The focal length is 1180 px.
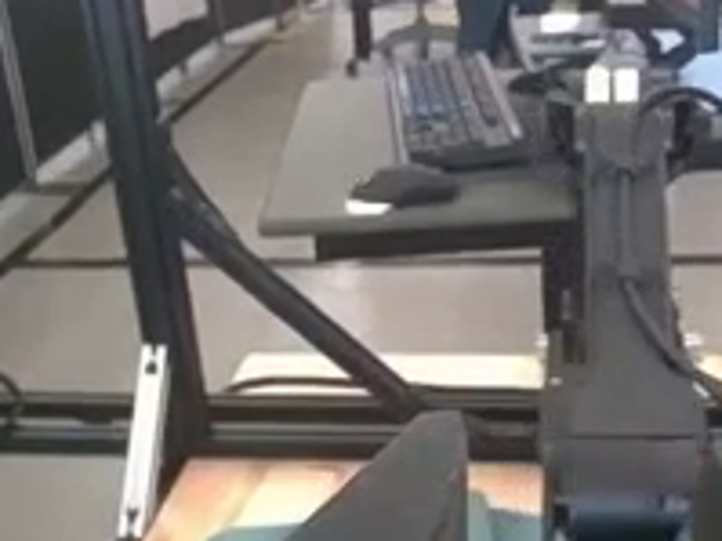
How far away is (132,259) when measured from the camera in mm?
950

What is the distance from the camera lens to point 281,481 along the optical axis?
978 mm

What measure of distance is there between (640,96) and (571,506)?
0.845 feet

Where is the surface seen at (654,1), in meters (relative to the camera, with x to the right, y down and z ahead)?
(0.328, -0.298, 1.282)

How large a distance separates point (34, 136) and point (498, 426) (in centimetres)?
346.7

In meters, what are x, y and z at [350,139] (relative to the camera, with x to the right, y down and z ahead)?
(-0.011, -0.171, 1.549)

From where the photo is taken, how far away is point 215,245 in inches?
37.34

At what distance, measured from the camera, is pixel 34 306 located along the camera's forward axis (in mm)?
3466

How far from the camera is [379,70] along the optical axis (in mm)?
1850

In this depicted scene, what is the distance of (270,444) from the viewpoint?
1010 mm

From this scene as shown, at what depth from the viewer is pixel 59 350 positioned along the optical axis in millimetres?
3203

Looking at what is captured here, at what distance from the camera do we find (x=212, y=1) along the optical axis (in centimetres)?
554.9

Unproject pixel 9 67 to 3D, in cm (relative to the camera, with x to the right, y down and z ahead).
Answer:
(-117.1, -68.4, 406.2)

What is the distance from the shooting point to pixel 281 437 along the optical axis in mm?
1012
